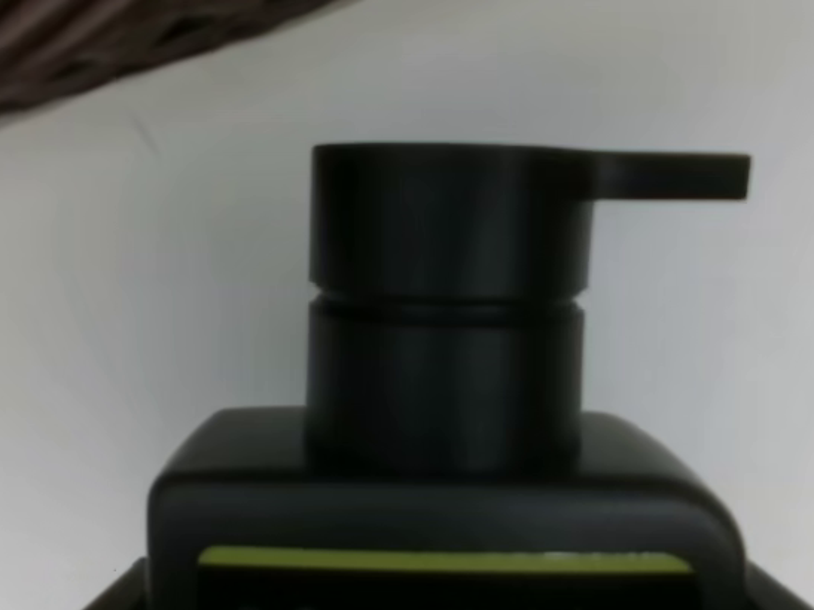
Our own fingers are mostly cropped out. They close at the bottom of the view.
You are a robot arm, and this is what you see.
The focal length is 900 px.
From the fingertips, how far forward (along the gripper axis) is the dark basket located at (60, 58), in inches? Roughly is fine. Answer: 2 inches or so.
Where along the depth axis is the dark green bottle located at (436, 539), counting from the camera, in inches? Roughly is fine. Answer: The dark green bottle located at (436, 539) sits about 4 inches away.
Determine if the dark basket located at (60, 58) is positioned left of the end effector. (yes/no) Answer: Yes.
